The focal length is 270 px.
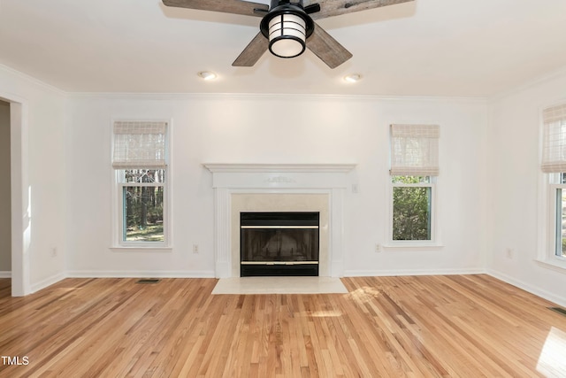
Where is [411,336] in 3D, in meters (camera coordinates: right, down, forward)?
(1.08, 1.24, 2.29)

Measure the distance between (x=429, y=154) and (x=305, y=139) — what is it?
1.76 meters

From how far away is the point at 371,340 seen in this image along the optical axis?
2.24 metres

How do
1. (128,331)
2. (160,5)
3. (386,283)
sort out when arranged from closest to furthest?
(160,5)
(128,331)
(386,283)

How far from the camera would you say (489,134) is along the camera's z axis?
12.7 ft

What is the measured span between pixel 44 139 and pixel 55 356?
8.61 feet

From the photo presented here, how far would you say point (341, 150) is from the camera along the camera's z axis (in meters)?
3.79

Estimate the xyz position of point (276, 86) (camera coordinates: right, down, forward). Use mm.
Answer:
(-83, -1285, 3402)

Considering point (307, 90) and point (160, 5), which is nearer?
point (160, 5)

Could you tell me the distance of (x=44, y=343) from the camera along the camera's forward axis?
2188 millimetres

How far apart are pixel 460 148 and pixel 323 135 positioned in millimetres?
1972

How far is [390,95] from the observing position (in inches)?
146

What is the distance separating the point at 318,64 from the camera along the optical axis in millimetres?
2766

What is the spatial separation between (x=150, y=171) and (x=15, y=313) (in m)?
2.01

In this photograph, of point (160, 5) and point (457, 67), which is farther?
point (457, 67)

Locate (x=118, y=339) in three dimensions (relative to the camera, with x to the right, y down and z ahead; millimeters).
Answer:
(-1362, 1249, 2256)

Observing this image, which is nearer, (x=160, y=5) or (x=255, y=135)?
(x=160, y=5)

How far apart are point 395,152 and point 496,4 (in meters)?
2.08

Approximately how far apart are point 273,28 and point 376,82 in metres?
2.16

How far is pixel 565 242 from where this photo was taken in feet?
9.92

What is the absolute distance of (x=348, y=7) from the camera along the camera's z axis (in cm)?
149

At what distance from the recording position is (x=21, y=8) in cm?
191

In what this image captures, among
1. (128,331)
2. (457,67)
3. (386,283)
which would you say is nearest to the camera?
(128,331)
